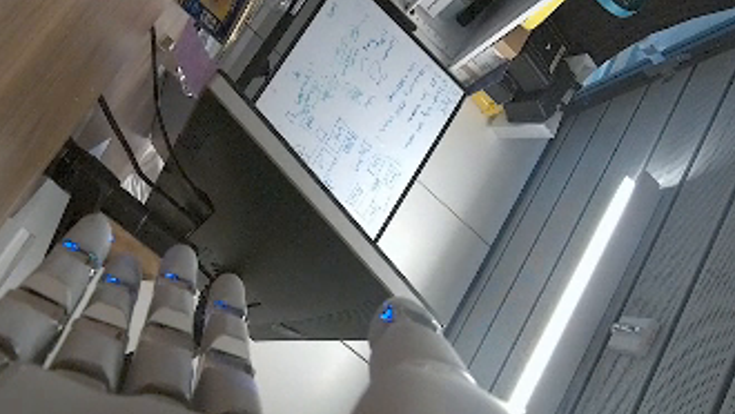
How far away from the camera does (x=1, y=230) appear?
1.362 ft

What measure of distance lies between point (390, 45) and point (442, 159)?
648mm

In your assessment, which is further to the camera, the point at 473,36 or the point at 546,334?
the point at 473,36

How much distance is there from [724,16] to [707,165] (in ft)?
2.257

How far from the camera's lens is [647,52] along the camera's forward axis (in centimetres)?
277.4

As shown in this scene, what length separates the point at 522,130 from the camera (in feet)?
9.525

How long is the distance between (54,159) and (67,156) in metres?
0.013

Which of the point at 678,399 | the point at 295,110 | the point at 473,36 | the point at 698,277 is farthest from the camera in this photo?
the point at 473,36

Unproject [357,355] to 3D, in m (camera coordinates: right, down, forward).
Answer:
(-0.061, 0.692, 2.470)

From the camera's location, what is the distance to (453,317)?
2749mm

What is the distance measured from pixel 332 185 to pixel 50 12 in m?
1.996

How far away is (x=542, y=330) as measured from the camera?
2206mm

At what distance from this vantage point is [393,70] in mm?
2506

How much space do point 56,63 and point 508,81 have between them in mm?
2603

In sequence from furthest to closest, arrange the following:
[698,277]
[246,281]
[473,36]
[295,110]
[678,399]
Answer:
[473,36]
[295,110]
[698,277]
[678,399]
[246,281]

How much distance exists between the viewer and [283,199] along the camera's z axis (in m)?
0.564

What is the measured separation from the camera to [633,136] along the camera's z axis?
8.455ft

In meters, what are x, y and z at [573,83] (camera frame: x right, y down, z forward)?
(0.953, -0.532, 2.794)

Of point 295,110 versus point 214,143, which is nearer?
point 214,143

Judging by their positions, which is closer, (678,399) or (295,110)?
(678,399)

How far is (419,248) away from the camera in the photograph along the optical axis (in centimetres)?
274.8

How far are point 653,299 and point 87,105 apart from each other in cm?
193.3

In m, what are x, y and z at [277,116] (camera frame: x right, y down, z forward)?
(-0.414, -0.365, 2.215)
